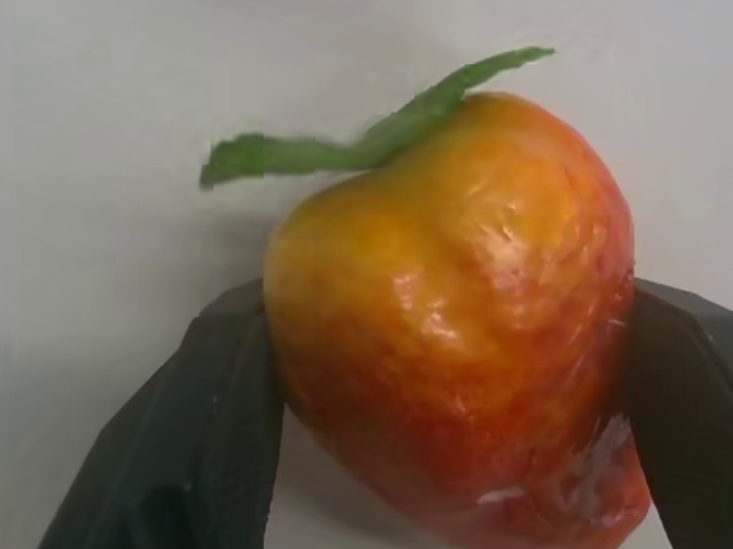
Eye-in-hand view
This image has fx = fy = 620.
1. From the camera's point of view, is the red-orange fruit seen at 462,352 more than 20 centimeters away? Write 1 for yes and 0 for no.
0
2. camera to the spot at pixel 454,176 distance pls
7.4 centimeters
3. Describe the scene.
A glossy orange, yellow and red fruit, possibly artificial, sits between two dark gripper fingers. A green leaf sticks out from its top. The background is a plain, pale grey surface.
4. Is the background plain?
Yes, it's plain pale grey.
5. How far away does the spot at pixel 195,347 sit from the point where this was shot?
7.5 centimeters
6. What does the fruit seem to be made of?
It seems to be painted plastic or foam with a glossy coating, like an artificial fruit.
